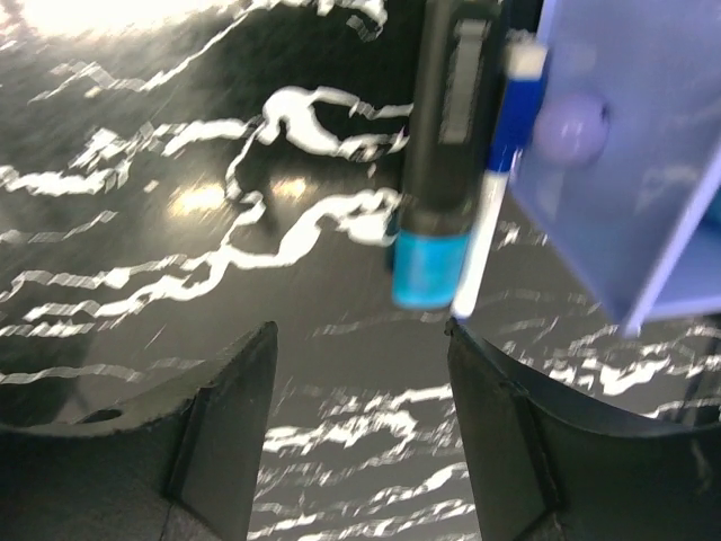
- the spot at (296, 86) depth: 13.5 cm
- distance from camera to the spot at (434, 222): 15.2 cm
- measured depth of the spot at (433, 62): 12.9 cm
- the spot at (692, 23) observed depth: 8.5 cm
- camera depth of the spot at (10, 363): 18.6 cm
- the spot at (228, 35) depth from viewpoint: 12.4 cm
